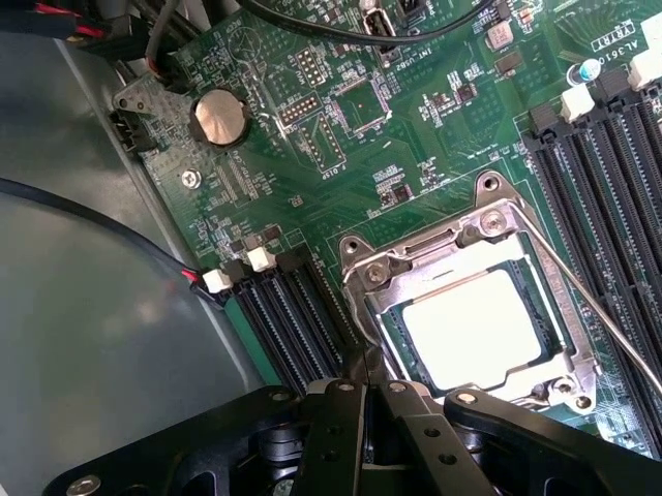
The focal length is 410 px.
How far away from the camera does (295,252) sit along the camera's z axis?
0.152m

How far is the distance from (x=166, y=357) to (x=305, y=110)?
0.335 feet

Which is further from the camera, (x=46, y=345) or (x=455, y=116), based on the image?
(x=455, y=116)

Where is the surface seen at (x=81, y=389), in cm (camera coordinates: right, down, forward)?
(-6.6, 3.6, 10.6)

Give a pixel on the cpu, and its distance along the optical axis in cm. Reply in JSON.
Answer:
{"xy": [478, 329], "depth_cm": 15.3}

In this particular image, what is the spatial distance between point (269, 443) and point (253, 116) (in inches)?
4.55

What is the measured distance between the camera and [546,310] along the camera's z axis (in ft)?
0.492

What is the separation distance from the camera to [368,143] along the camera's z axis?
0.152 meters

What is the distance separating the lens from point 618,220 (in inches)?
5.59

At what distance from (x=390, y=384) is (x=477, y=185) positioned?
3.08 inches

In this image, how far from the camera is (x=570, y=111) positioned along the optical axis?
12.1 centimetres

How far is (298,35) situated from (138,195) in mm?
88

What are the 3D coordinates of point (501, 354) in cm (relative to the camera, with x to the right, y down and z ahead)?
(6.5, 3.9, 15.4)

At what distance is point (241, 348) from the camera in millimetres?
178

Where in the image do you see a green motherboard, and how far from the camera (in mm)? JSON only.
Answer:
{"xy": [311, 166], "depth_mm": 158}

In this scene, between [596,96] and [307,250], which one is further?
[307,250]

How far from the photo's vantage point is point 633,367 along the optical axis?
0.151 meters

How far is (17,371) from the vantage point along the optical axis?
0.093 m

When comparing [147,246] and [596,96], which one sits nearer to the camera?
[596,96]
